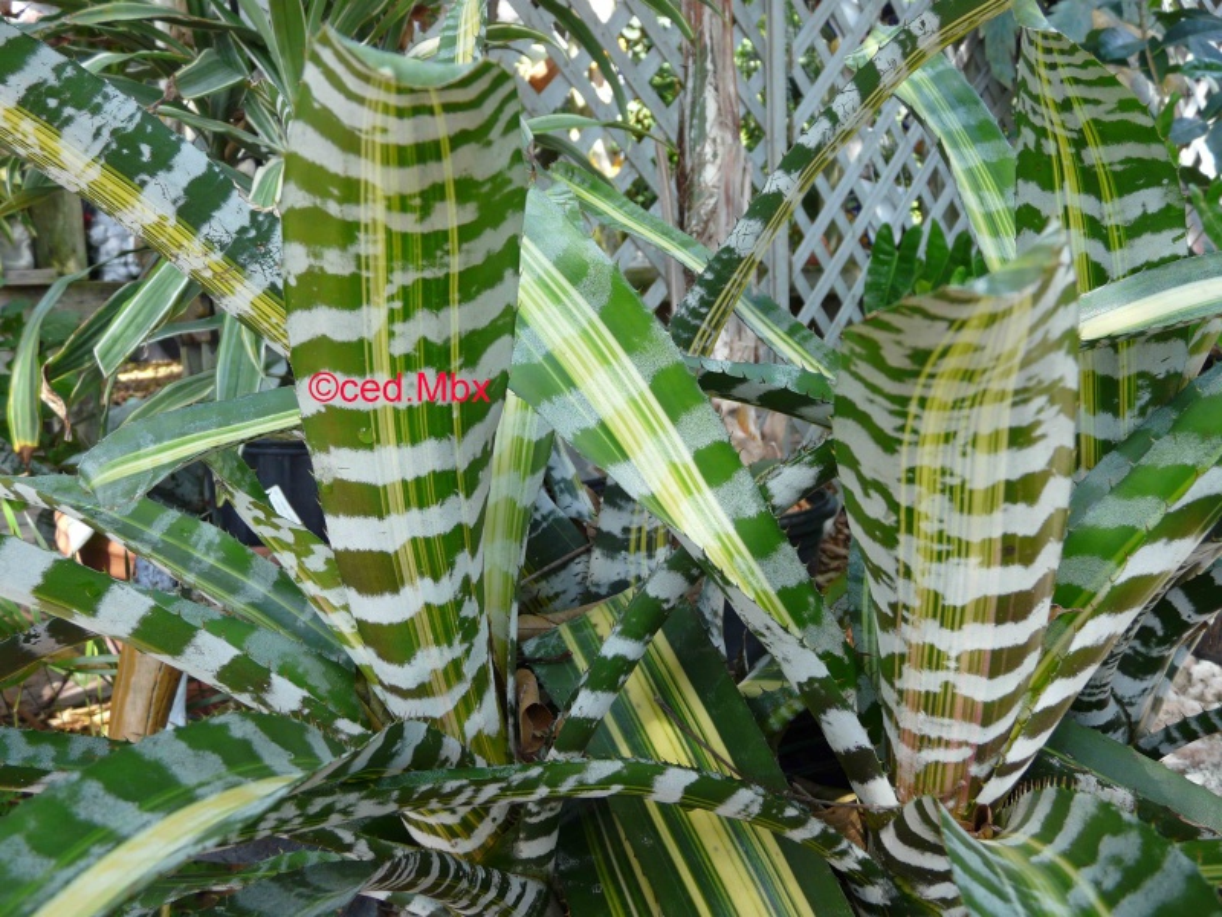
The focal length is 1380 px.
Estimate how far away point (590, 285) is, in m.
0.685
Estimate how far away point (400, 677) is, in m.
0.645
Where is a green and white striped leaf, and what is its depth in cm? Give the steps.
Position in the image: (410, 329)
Edges: (385, 54), (434, 720)
Apparent span = √((434 - 385)² + (720 - 54)²) = 668 px
Actual span ≈ 27.3 cm
Depth = focal length · actual span / apparent span = 1380 · 27.3 / 668 = 56.4 cm
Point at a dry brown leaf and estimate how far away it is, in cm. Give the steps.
Position in the image: (530, 714)
Edges: (526, 670), (533, 757)
Apparent span = √((533 - 526)² + (757 - 670)²) = 87 px
Actual span ≈ 4.9 cm
Depth = focal length · actual span / apparent span = 1380 · 4.9 / 87 = 77.7 cm
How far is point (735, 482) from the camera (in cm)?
66.6
